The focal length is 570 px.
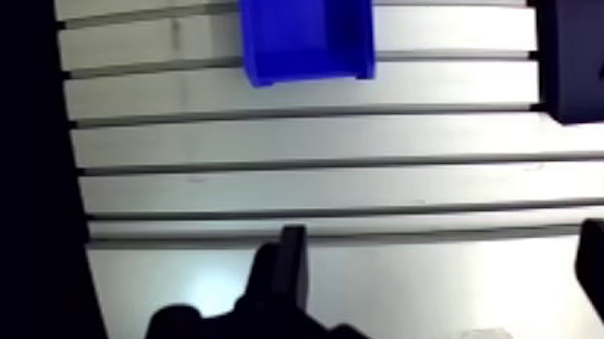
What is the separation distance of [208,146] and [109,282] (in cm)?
19.2

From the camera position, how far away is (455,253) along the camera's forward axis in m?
0.540

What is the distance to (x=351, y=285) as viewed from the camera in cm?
55.8

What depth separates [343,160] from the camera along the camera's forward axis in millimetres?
534

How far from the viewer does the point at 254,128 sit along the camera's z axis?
0.524 meters

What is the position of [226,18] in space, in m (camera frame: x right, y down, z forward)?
(-0.069, -0.136, 0.494)

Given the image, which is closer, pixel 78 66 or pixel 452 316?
pixel 78 66

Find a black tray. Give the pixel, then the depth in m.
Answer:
[578,88], 0.483 m

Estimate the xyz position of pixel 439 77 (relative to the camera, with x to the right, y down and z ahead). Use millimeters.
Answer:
(124, -85, 499)

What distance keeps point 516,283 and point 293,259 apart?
1.543 ft

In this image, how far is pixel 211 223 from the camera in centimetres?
55.9

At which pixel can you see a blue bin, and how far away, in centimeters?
(302,63), 47.9 centimeters

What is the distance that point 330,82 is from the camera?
1.665ft

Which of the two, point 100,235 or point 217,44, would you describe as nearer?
point 217,44

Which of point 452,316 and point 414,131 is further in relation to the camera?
point 452,316

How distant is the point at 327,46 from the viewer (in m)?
0.493

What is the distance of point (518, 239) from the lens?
0.532 meters

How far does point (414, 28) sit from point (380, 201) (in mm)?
168

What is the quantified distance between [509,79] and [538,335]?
0.285 m
